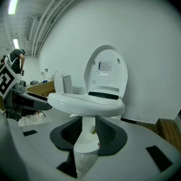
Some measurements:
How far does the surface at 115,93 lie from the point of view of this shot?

about 47.9 cm

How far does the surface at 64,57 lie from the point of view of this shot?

about 96.9 cm

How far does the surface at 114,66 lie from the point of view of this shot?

about 47.3 cm

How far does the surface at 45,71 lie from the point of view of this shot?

about 193.3 cm

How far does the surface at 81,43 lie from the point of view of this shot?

about 65.7 cm

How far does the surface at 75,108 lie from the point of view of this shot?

about 10.6 cm

